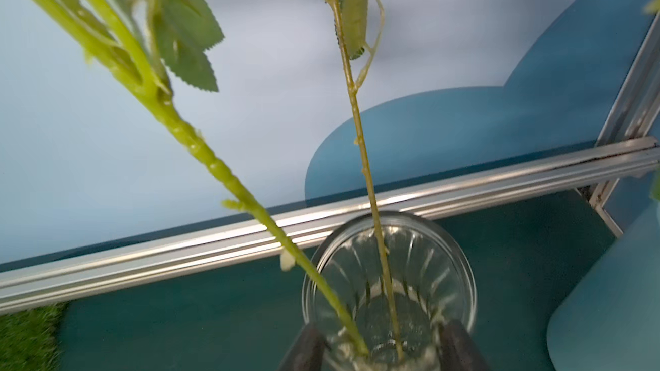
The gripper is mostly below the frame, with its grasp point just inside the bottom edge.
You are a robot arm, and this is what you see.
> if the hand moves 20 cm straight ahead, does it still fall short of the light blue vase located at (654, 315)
No.
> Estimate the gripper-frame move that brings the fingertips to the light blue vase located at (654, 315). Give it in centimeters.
Right 19 cm, down 11 cm and forward 10 cm.
